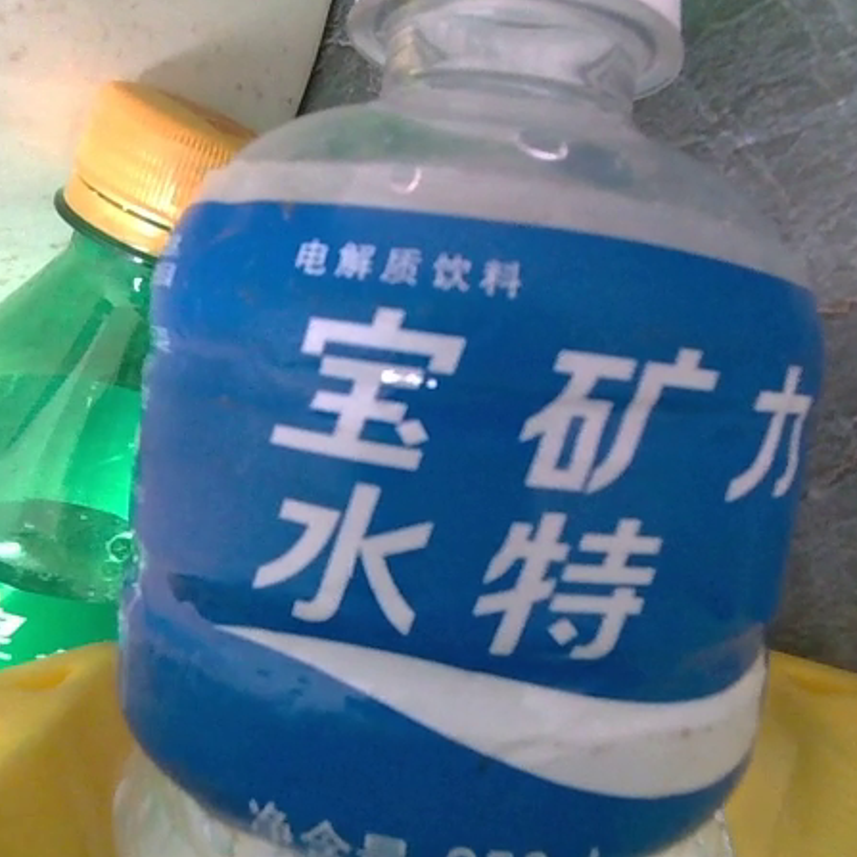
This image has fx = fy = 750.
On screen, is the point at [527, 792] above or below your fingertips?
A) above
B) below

B

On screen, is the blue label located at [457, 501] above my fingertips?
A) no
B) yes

B

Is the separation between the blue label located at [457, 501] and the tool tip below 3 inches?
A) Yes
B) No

A

